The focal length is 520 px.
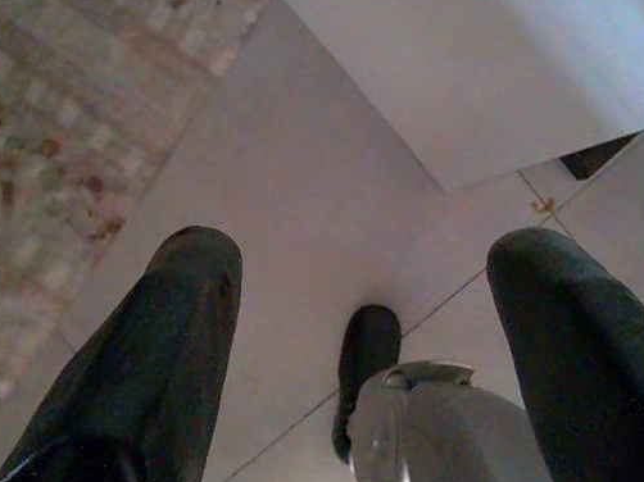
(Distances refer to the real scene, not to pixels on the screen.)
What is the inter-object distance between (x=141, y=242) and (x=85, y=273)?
80mm

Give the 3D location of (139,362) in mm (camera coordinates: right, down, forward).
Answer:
(-22, 14, 62)

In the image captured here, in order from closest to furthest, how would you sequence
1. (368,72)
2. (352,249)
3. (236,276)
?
1. (236,276)
2. (368,72)
3. (352,249)

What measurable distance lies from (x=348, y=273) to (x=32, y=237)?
0.393m

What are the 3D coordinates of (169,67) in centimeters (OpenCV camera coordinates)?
(-19.0, -21.6, 64.3)

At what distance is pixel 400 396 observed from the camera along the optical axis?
1.118 feet

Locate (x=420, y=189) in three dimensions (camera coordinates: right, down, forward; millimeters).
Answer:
(120, -64, 634)

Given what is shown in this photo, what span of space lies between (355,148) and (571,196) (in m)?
0.273

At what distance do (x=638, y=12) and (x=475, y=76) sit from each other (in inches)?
5.90

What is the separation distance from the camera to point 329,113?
0.638 m

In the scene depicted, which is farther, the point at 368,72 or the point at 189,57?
the point at 189,57

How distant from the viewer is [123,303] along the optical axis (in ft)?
0.240

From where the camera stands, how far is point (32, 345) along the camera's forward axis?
0.653 metres

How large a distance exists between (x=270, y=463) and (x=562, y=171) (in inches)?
20.07

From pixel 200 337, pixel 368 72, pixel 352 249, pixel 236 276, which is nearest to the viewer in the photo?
pixel 200 337

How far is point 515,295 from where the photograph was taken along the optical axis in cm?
9.2

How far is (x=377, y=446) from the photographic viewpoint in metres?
0.354

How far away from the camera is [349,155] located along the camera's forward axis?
637mm

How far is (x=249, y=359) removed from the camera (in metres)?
0.644

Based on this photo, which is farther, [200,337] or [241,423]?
[241,423]

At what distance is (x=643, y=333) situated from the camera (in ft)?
0.213

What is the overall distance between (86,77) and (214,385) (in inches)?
26.21
